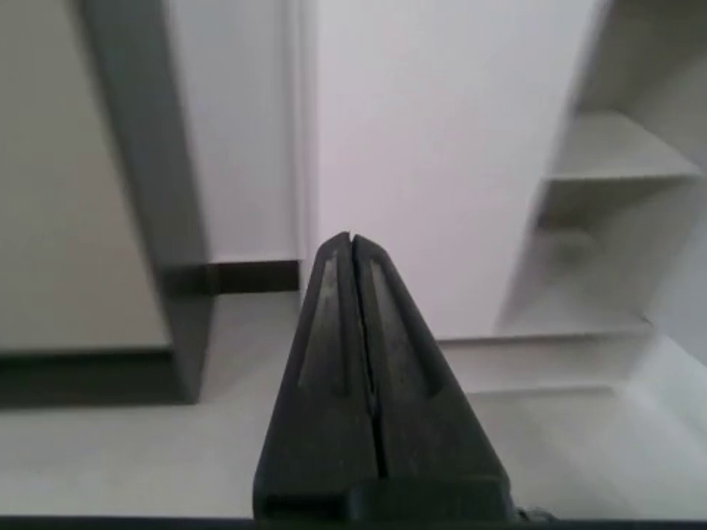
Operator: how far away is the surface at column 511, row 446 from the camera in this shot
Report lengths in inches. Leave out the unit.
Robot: 26.1
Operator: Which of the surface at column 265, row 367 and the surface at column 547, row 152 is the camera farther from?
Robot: surface at column 265, row 367
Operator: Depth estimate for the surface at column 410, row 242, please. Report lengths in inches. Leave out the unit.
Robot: 20.9
